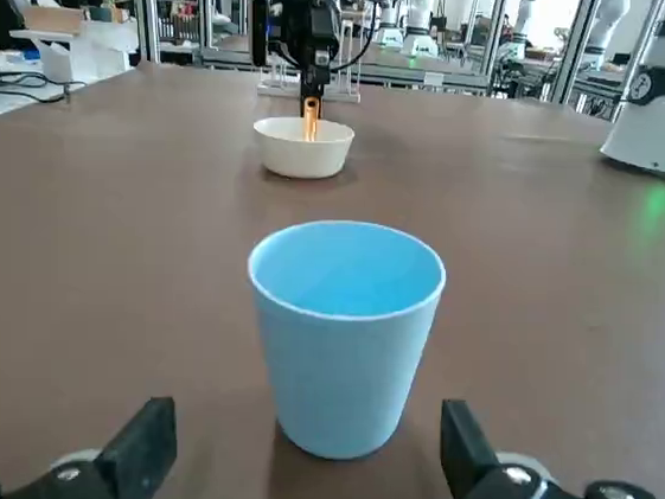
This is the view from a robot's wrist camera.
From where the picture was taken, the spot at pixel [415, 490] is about 19cm away.
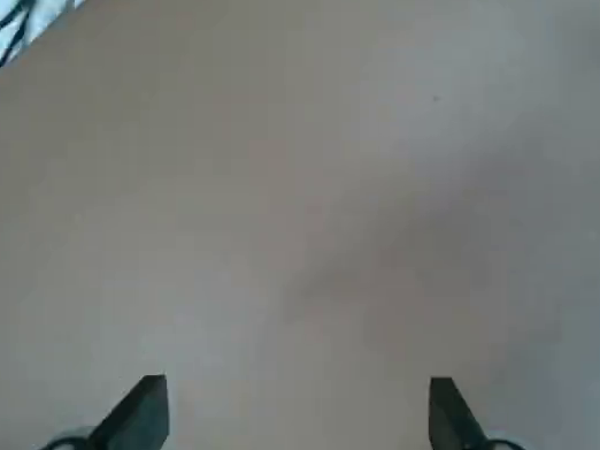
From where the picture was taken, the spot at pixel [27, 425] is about 42cm away.
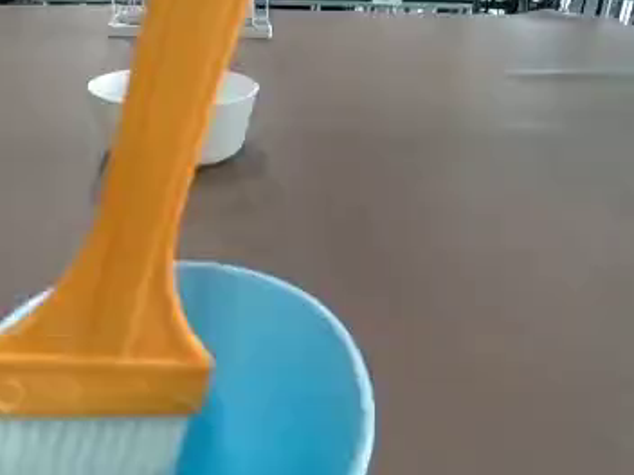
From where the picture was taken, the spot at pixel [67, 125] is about 54cm away.
